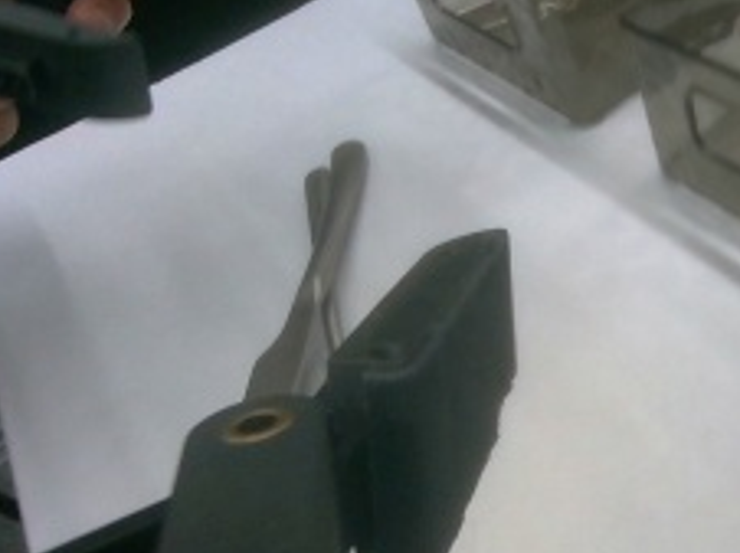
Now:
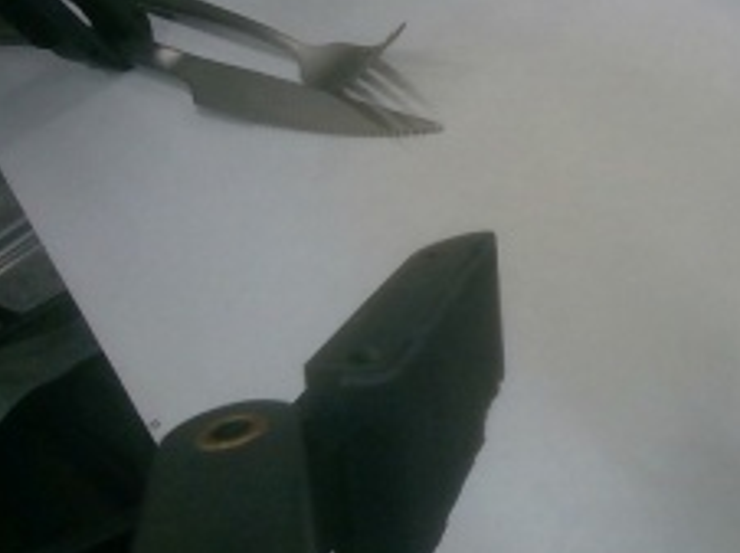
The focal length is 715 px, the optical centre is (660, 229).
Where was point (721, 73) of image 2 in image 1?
[719, 435]
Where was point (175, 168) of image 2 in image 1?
hidden
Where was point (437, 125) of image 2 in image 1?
hidden
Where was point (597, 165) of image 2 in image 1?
[586, 552]
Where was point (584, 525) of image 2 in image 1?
out of view
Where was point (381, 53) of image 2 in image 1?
hidden
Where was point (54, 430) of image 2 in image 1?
out of view
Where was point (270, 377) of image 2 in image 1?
out of view
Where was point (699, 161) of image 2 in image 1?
out of view
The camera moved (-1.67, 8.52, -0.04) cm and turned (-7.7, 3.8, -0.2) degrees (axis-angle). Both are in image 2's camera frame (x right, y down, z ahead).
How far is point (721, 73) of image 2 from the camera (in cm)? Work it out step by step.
Same point in image 1: (719, 435)
Lens distortion: small
Corrected for the turn = (719, 435) rotated by (7.7, -3.8, 0.2) degrees = (670, 334)
Parallax in y = 334 − 73 = 261 px
Pixels from centre = 334 − 229 = 105 px
Depth = (focal length × move down − pixels from centre × move ahead) / parallax = (715 × 8.52 − 105 × (-0.04)) / 261 = (6091.8 − (-4.2)) / 261 = 6096 / 261 = 23.4 cm
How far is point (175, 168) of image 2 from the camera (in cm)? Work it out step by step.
Same point in image 1: hidden, so can't triangulate
Depth by eye ≈ 23.9 cm
